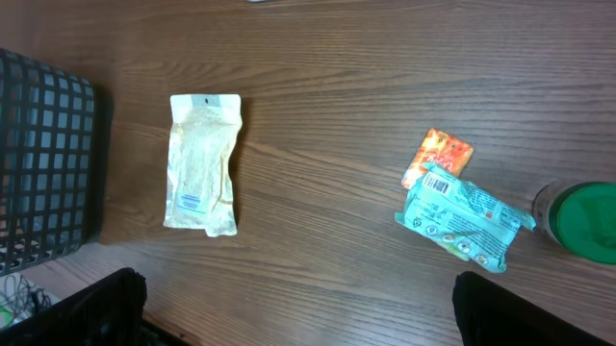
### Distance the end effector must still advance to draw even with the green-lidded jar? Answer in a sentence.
The gripper's remaining advance to be level with the green-lidded jar is 0.152 metres.

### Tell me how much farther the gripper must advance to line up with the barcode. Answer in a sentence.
The axial distance from the jaws to the barcode is 0.229 metres.

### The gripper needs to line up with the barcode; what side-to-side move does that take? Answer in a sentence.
The left/right displacement of the barcode relative to the tool tip is 0.143 metres right.

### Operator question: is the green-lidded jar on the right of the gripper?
yep

